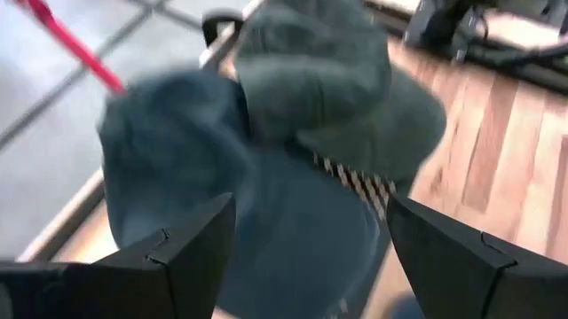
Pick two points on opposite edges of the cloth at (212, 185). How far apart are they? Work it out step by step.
Real size ≈ 25.3 cm
Opposite edges: (104, 120), (373, 282)
Size in pixels = √((373 − 104)² + (282 − 120)²) = 314 px
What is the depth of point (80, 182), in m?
1.37
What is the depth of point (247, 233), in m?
0.20
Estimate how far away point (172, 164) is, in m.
0.20
